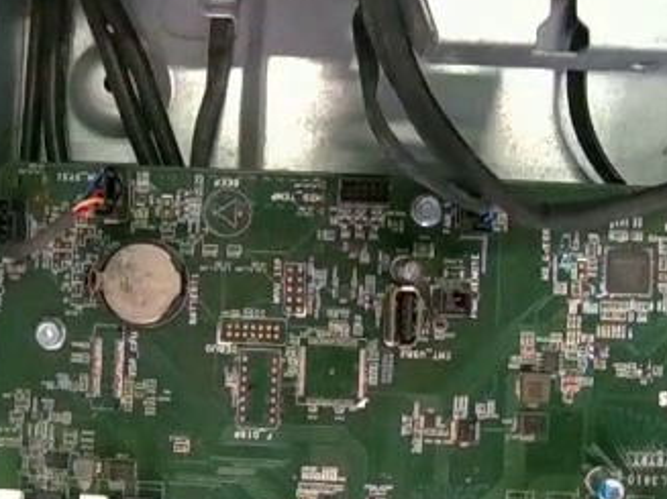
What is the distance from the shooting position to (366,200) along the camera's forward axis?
20.4cm

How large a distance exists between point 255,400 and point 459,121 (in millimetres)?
93

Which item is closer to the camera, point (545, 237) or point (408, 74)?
point (408, 74)

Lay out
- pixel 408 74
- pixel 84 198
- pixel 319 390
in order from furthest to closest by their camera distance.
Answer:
pixel 319 390
pixel 84 198
pixel 408 74

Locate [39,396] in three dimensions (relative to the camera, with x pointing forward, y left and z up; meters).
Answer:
(0.202, 0.075, -0.038)

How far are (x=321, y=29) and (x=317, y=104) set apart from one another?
0.021m

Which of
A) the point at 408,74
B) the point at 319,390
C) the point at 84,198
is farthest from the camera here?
the point at 319,390

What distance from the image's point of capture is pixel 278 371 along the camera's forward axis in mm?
205

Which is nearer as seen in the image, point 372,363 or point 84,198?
point 84,198

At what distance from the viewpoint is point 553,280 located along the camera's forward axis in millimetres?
209

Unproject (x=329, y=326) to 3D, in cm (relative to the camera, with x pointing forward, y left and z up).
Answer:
(20.6, 0.1, -2.0)

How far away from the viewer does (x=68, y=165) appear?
0.205 metres

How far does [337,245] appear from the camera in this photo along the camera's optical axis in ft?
0.680

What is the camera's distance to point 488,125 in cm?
22.4

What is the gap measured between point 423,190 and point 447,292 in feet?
0.087

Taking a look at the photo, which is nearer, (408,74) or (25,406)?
(408,74)

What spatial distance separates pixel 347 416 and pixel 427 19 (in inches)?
4.33

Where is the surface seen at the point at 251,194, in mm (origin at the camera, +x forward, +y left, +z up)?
(207, 21, 14)

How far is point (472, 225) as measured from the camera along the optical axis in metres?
0.206

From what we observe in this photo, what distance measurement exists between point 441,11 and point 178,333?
111 millimetres

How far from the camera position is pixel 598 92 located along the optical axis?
0.741 feet

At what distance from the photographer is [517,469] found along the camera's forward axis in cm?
20.6

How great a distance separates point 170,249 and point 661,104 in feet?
0.454
